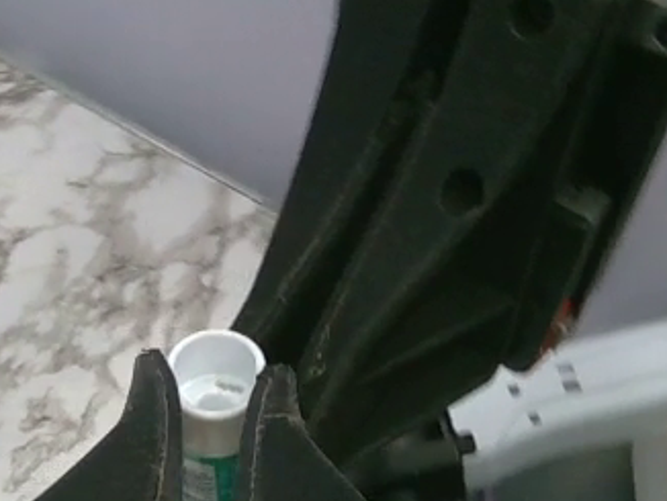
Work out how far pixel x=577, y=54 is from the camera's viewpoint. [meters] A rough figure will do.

Depth: 0.14 meters.

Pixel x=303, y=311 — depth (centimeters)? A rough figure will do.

Roughly 16 centimeters from the viewpoint.

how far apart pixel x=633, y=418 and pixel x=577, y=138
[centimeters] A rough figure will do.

Estimated: 32 centimeters.

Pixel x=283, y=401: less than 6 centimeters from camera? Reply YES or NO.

NO

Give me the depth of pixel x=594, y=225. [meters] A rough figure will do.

It's about 0.17 meters away.

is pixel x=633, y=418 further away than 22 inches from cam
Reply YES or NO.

NO

